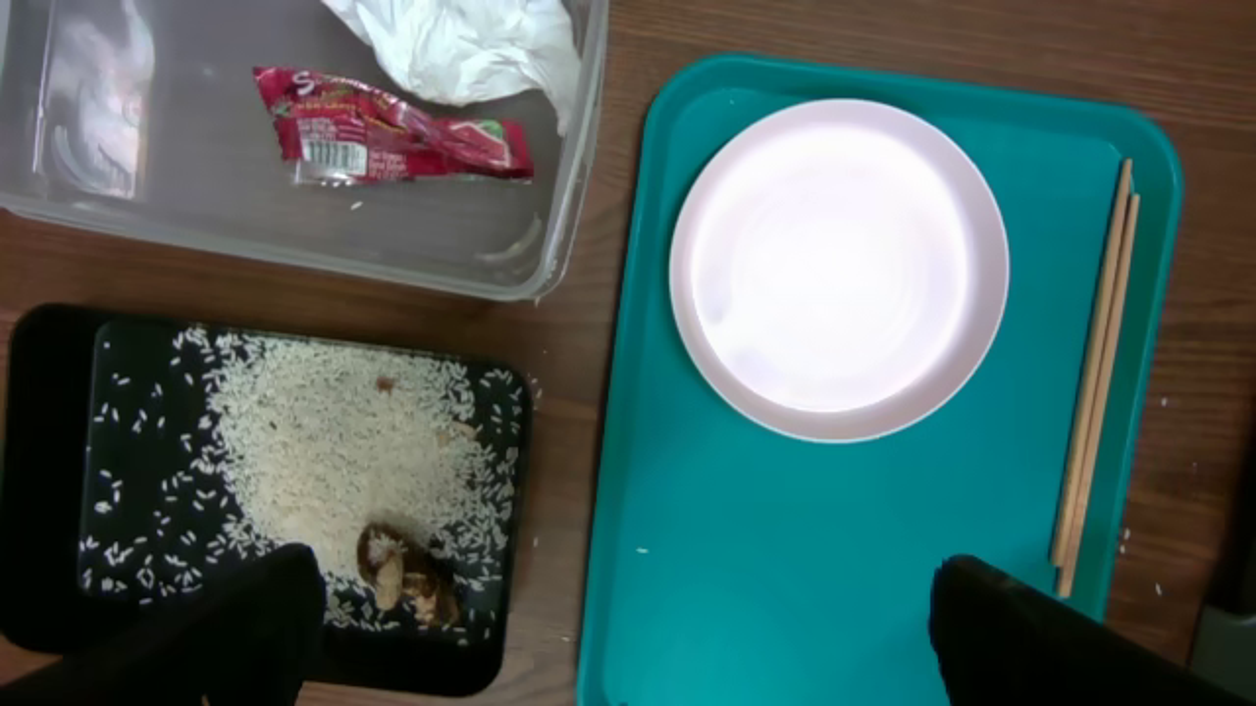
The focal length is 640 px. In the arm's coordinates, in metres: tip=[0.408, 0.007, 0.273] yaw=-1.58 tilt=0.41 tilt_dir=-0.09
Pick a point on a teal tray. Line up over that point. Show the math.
Teal tray: at (785, 550)
Going straight down, the gripper lands at: (609, 391)
Error right in the picture ≈ 0.107 m
Error up in the picture ≈ -0.095 m
Picture right, in the arm's axes = (cos(yaw), sin(yaw)) = (cos(-1.58), sin(-1.58)) = (-0.009, -1.000)
Picture up, in the arm's axes = (-sin(yaw), cos(yaw)) = (1.000, -0.009)
Move = error right * picture right + error up * picture up = 0.107 * (-0.009, -1.000) + (-0.095) * (1.000, -0.009) = (-0.096, -0.106) m
Target = tip + move = (0.408, 0.007) + (-0.096, -0.106) = (0.312, -0.099) m
Distance to move = sqrt((-0.096)^2 + (-0.106)^2) = 0.143 m
Lined up before the move (within 0.02 m)? 0.143 >= 0.02, so no
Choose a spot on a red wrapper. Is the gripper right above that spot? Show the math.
Red wrapper: at (393, 128)
Going straight down, the gripper lands at: (609, 391)
Error right in the picture ≈ -0.112 m
Error up in the picture ≈ 0.137 m
Picture right, in the arm's axes = (cos(yaw), sin(yaw)) = (cos(-1.58), sin(-1.58)) = (-0.009, -1.000)
Picture up, in the arm's axes = (-sin(yaw), cos(yaw)) = (1.000, -0.009)
Move = error right * picture right + error up * picture up = -0.112 * (-0.009, -1.000) + 0.137 * (1.000, -0.009) = (0.138, 0.111) m
Target = tip + move = (0.408, 0.007) + (0.138, 0.111) = (0.546, 0.118) m
Distance to move = sqrt(0.138^2 + 0.111^2) = 0.177 m
Lined up (within 0.02 m)? 0.177 >= 0.02, so no
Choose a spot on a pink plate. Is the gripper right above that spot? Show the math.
Pink plate: at (842, 265)
Going straight down, the gripper lands at: (609, 391)
Error right in the picture ≈ 0.133 m
Error up in the picture ≈ 0.074 m
Picture right, in the arm's axes = (cos(yaw), sin(yaw)) = (cos(-1.58), sin(-1.58)) = (-0.009, -1.000)
Picture up, in the arm's axes = (-sin(yaw), cos(yaw)) = (1.000, -0.009)
Move = error right * picture right + error up * picture up = 0.133 * (-0.009, -1.000) + 0.074 * (1.000, -0.009) = (0.073, -0.134) m
Target = tip + move = (0.408, 0.007) + (0.073, -0.134) = (0.481, -0.127) m
Distance to move = sqrt(0.073^2 + (-0.134)^2) = 0.153 m
Lined up (within 0.02 m)? 0.153 >= 0.02, so no
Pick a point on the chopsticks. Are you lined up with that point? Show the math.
Chopsticks: at (1094, 373)
Going straight down, the gripper lands at: (609, 391)
Error right in the picture ≈ 0.285 m
Error up in the picture ≈ 0.014 m
Picture right, in the arm's axes = (cos(yaw), sin(yaw)) = (cos(-1.58), sin(-1.58)) = (-0.009, -1.000)
Picture up, in the arm's axes = (-sin(yaw), cos(yaw)) = (1.000, -0.009)
Move = error right * picture right + error up * picture up = 0.285 * (-0.009, -1.000) + 0.014 * (1.000, -0.009) = (0.011, -0.285) m
Target = tip + move = (0.408, 0.007) + (0.011, -0.285) = (0.419, -0.278) m
Distance to move = sqrt(0.011^2 + (-0.285)^2) = 0.285 m
Lined up (within 0.02 m)? 0.285 >= 0.02, so no
